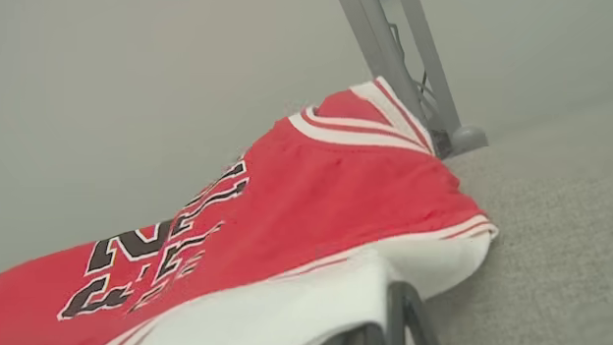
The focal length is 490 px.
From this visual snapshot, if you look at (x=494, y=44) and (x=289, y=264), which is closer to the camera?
(x=289, y=264)

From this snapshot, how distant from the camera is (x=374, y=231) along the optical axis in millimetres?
203

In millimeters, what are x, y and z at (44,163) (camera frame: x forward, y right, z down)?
(671, -328, -7)

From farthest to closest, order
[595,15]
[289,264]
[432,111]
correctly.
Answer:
[432,111]
[595,15]
[289,264]

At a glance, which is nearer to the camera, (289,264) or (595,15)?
(289,264)

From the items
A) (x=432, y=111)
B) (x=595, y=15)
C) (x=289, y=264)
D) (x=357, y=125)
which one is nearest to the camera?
(x=289, y=264)

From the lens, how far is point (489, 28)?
0.495 meters

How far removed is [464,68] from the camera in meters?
0.522

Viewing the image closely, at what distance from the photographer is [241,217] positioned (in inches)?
9.61

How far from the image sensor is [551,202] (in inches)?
7.38

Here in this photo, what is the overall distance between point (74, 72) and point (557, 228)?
0.567 metres

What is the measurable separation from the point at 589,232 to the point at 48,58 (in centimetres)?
59.4

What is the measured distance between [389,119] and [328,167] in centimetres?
4.3

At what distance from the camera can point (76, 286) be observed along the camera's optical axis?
11.62 inches

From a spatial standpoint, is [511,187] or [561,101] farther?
[561,101]

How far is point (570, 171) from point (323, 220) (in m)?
0.111

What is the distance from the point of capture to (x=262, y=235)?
22.3 cm

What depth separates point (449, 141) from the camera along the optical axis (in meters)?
0.568

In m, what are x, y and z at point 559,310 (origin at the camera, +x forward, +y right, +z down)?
(0.139, 0.079, 0.042)

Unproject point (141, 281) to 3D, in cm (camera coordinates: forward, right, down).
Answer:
(26.6, -8.7, 5.9)

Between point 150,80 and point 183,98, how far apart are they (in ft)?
0.124

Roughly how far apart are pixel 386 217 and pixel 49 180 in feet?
1.963

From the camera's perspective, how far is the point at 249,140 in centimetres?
60.3
